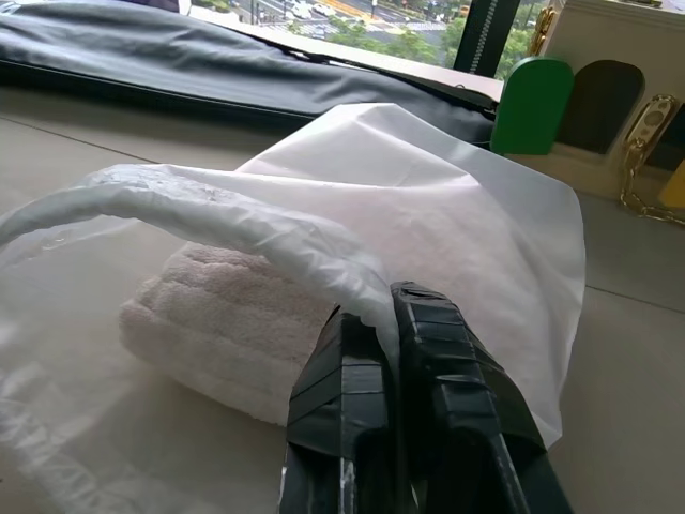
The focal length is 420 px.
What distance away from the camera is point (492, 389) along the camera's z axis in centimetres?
6.0

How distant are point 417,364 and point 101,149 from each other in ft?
1.067

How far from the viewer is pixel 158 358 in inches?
5.39

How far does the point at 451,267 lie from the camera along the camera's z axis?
13.1cm

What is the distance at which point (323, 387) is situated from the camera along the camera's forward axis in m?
0.061

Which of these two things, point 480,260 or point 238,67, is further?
point 238,67

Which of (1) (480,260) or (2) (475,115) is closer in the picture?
(1) (480,260)

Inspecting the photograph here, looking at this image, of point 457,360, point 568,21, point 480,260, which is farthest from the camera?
point 568,21

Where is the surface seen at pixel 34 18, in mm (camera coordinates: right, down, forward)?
(-301, -242, 421)

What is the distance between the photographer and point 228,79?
1.269 feet

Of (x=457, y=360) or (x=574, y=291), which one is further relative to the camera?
(x=574, y=291)

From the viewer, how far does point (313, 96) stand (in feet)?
1.245

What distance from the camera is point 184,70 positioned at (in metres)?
0.390

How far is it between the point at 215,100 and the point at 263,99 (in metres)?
0.041

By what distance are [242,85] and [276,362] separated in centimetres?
32.4

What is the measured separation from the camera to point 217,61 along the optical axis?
0.399 meters

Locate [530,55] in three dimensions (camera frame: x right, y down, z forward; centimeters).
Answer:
(17.1, -17.7, 36.3)

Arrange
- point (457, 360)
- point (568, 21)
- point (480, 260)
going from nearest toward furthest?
point (457, 360) → point (480, 260) → point (568, 21)

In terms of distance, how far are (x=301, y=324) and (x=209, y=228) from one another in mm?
61

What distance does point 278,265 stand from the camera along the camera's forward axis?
7.2 centimetres

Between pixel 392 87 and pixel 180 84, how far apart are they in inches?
7.67

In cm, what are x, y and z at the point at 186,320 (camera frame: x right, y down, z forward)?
(-4.6, 2.0, 13.2)

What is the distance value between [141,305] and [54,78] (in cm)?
33.5
